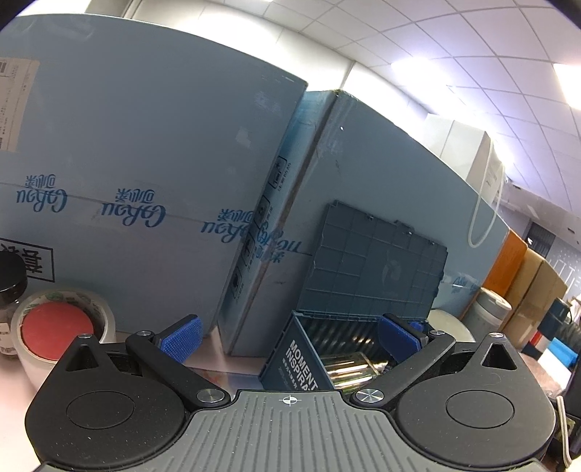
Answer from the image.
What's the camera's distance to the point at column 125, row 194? 176mm or so.
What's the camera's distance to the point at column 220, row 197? 210mm or so.
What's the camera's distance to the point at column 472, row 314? 439mm or so.
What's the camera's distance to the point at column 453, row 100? 2952mm or so.
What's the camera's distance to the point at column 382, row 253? 259mm or so.
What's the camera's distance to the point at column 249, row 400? 60mm or so.
